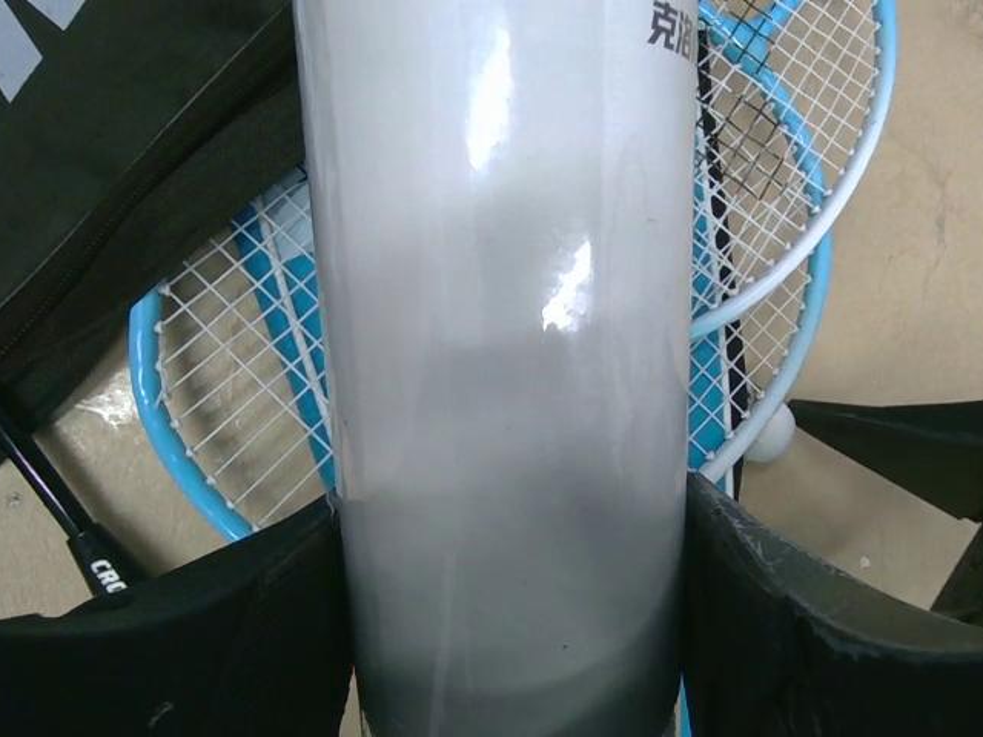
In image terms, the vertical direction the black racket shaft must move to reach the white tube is up.
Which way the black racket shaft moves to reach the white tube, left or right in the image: right.
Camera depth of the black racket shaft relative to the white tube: farther.
